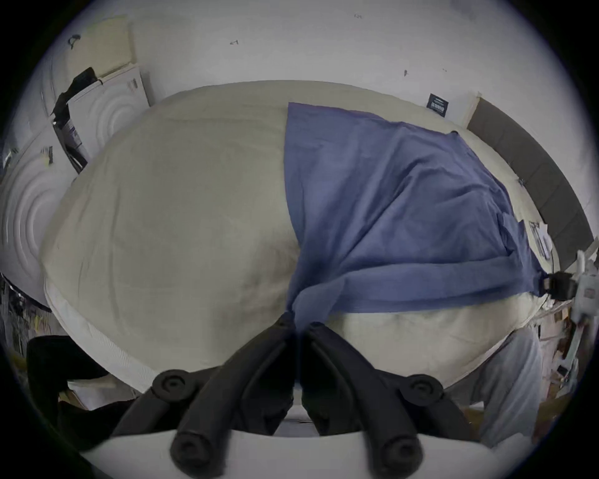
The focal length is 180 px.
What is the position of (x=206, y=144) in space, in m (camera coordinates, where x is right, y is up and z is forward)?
(-0.161, 0.165, 0.249)

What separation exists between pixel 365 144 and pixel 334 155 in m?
0.08

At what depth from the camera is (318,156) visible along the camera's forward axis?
232 millimetres

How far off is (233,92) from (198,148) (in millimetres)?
468

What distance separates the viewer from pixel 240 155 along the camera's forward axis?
229 mm

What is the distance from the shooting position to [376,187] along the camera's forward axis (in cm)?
21.1

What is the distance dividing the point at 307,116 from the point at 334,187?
0.21 m

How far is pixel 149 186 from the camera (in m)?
0.20

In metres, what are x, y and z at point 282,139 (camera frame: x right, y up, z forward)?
(-0.029, 0.161, 0.254)

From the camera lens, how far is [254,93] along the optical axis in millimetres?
448

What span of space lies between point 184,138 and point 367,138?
0.36 meters

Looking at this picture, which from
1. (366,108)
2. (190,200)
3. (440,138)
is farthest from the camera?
(366,108)

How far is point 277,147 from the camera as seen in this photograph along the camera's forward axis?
241mm

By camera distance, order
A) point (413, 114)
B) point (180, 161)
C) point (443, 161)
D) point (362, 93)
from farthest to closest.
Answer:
point (362, 93), point (413, 114), point (443, 161), point (180, 161)

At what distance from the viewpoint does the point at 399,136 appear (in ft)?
0.93

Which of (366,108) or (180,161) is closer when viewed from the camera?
(180,161)

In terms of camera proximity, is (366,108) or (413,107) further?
(413,107)

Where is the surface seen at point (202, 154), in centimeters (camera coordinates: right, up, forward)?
(-15.4, 13.6, 23.3)

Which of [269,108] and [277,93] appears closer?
[269,108]

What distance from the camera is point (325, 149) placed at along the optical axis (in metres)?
0.24

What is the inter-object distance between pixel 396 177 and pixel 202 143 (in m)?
0.32

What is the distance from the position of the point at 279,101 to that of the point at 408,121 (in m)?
0.39

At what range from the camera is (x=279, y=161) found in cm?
22.4
